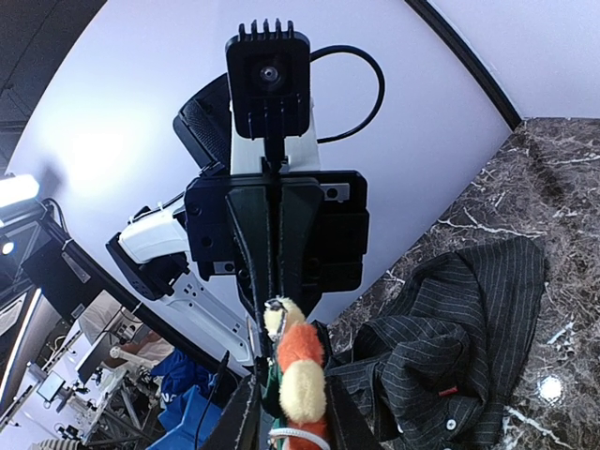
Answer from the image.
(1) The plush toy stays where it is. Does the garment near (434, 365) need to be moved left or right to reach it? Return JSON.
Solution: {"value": "left"}
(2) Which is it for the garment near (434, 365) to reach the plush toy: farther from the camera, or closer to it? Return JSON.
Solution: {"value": "closer"}
